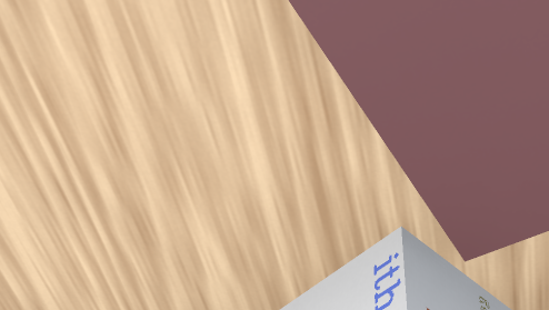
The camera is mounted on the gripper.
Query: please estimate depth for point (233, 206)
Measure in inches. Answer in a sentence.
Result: Along the camera's viewing axis, point (233, 206) is 6.3 in out.
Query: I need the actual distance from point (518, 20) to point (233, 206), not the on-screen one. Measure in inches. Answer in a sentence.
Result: The 3D distance between point (518, 20) and point (233, 206) comes to 2.5 in.
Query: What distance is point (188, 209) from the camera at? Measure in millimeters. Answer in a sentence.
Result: Point (188, 209) sits 163 mm from the camera.
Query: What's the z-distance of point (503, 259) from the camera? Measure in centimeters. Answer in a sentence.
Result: The distance between the lens and point (503, 259) is 16.6 cm.
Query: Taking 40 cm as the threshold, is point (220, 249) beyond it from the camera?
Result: no
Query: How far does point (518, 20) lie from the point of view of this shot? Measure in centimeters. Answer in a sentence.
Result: Point (518, 20) sits 12.7 cm from the camera.
